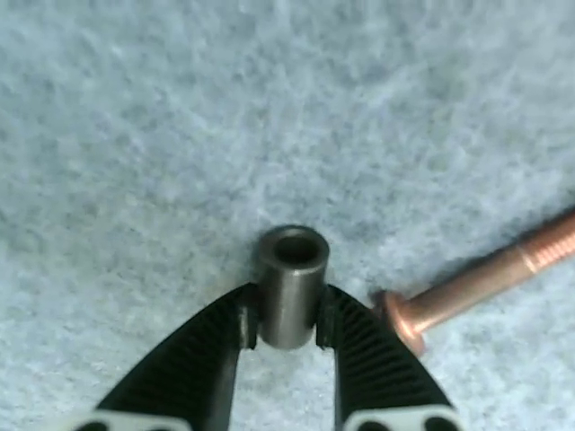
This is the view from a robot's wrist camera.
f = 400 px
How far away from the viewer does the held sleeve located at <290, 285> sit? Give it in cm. approximately 10.3 cm
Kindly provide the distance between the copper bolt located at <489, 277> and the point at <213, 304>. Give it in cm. approximately 7.3 cm
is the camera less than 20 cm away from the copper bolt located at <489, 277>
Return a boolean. true
